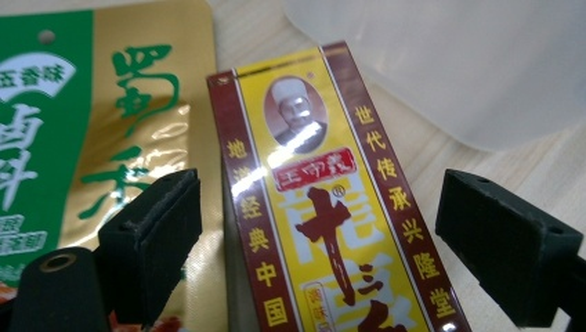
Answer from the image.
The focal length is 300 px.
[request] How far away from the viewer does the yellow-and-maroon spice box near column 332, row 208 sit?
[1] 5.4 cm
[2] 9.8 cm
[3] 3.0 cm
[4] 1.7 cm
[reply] [2]
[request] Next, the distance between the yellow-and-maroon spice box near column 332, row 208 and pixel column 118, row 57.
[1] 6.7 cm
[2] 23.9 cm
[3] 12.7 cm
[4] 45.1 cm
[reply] [3]
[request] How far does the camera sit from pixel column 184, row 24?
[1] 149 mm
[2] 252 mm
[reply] [1]
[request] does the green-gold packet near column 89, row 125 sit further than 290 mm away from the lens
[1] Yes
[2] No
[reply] [2]
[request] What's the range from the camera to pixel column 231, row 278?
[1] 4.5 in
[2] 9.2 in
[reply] [1]
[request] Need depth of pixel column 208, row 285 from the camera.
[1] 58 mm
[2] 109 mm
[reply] [2]
